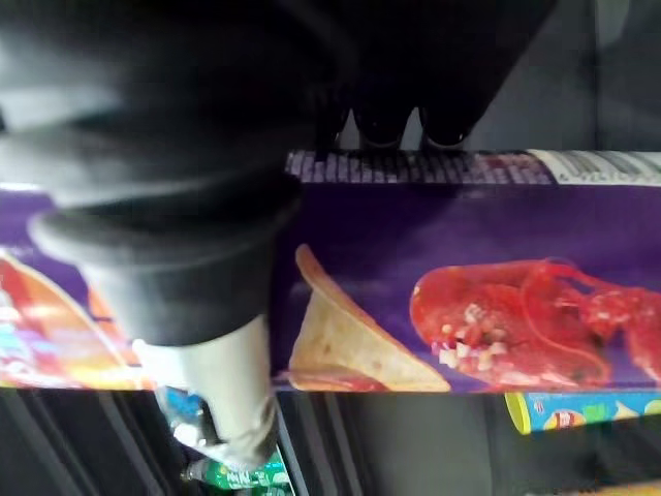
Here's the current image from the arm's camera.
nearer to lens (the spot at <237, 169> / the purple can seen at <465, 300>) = the spot at <237, 169>
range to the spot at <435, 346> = 7.9 cm
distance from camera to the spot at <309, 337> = 8.1 cm
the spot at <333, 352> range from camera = 8.1 cm
